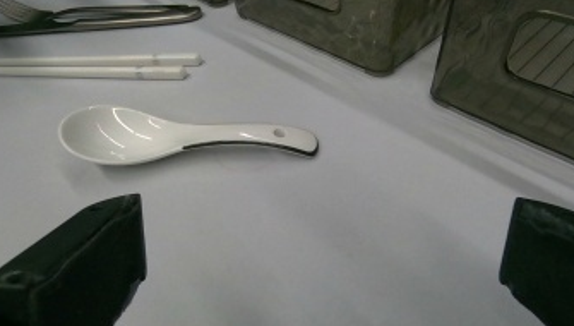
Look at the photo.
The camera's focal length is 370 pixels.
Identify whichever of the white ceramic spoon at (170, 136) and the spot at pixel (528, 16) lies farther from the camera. white ceramic spoon at (170, 136)
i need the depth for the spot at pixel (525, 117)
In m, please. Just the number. 0.179
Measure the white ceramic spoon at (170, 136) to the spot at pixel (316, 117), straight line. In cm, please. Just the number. 8.1
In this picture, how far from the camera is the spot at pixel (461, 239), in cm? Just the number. 14.9
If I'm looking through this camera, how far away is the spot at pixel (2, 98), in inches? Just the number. 10.4
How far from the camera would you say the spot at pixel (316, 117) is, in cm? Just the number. 21.1
